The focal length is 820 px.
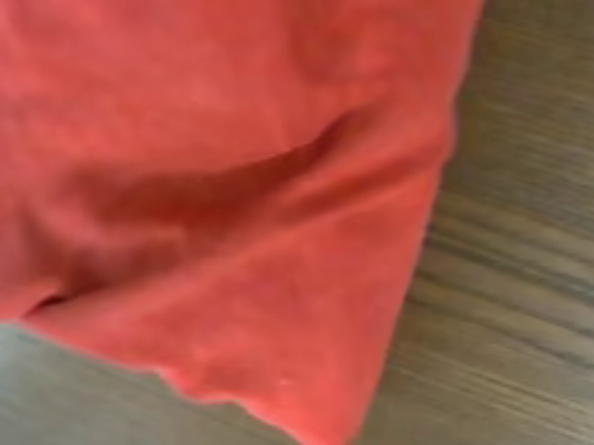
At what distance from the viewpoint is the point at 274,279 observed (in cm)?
21.3

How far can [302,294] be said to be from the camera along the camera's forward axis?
214 mm

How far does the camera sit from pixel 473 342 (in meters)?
0.244

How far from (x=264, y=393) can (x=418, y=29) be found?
0.107 metres

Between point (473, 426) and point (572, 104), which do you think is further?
point (473, 426)

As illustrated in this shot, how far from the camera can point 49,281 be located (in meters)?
0.226

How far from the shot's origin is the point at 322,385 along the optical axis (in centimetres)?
22.4

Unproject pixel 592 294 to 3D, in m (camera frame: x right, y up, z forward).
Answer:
(0.082, -0.020, 0.226)

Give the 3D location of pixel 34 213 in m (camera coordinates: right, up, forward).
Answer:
(-0.071, 0.002, 0.224)

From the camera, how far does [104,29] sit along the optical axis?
0.198 m

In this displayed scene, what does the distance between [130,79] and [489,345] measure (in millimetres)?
127

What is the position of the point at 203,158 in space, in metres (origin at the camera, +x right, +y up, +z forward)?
(-0.024, 0.016, 0.210)

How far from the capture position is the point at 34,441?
1.064 feet

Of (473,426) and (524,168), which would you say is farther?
(473,426)

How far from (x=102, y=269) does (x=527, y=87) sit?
4.86 inches

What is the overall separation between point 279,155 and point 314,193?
1.3cm

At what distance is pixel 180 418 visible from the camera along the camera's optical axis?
0.963 feet

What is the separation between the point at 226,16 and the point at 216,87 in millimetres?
17

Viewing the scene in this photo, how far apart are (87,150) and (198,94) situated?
3.6 centimetres

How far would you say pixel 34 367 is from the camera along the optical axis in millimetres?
312
